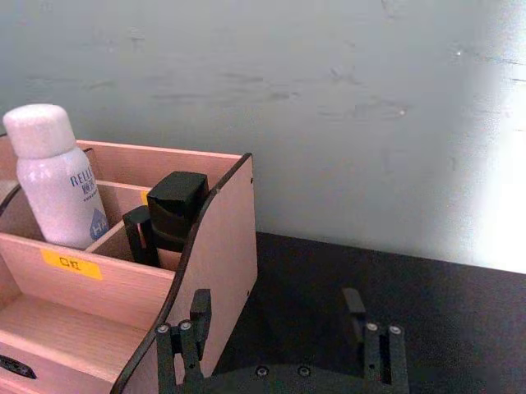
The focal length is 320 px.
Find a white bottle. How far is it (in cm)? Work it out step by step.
Pixel: (57, 181)
Edge pixels: (25, 106), (87, 245)
Size in pixels = √((87 - 25)² + (245 - 106)²) = 152 px
Real size ≈ 10.1 cm
Distance = focal length · real size / size in pixels = 320 · 10.1 / 152 = 21.3 cm
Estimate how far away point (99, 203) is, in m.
0.240
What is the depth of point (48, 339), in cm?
22.8
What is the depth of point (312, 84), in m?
0.315
